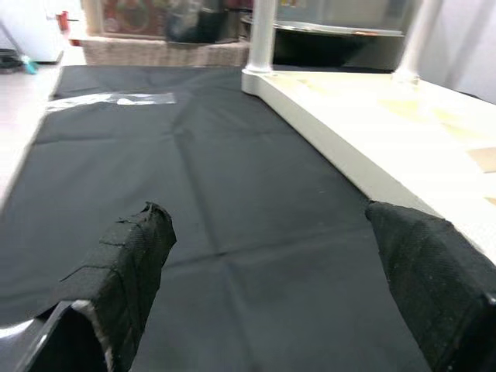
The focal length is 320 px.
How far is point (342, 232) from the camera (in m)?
0.24
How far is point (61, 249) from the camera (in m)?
0.19
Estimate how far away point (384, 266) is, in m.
0.09
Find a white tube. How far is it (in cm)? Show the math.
Position in the image: (262, 40)
Endpoints: (251, 35), (274, 37)
Size in pixels = sqrt((274 - 251)**2 + (37 - 35)**2) = 23 px
Real size ~ 3.7 cm
Depth = focal length * real size / size in pixels = 320 * 3.7 / 23 = 51.5 cm
